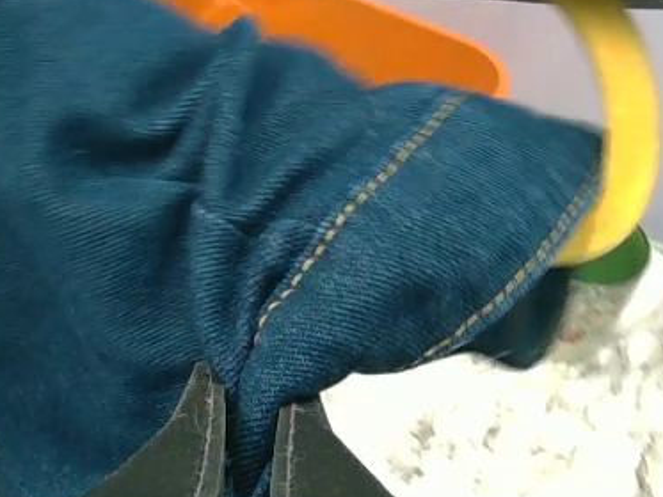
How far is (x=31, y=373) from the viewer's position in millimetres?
169

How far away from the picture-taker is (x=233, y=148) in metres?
0.148

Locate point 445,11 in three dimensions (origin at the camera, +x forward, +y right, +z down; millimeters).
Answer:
(790, 124, -259)

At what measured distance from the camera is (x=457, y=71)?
702mm

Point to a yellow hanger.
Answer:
[619,93]

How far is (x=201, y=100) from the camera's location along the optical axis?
0.513 feet

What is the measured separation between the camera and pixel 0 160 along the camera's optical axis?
152 millimetres

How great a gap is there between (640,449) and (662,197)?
305 mm

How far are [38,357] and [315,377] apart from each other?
0.273ft

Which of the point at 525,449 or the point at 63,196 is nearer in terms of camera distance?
the point at 63,196

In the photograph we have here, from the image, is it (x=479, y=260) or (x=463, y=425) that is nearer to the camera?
(x=479, y=260)

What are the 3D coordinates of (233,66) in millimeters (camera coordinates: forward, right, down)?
(161, -22, -41)

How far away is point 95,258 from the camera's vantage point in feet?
0.464

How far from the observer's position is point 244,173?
0.481 feet

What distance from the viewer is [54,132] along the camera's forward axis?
0.150 metres

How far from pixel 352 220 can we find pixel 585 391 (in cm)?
54.9

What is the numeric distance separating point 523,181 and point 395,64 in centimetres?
62.3

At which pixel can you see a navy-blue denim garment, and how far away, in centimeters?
[41,219], 14.6 centimeters

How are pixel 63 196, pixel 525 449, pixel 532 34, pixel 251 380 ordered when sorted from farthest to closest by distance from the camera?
pixel 532 34 > pixel 525 449 > pixel 63 196 > pixel 251 380
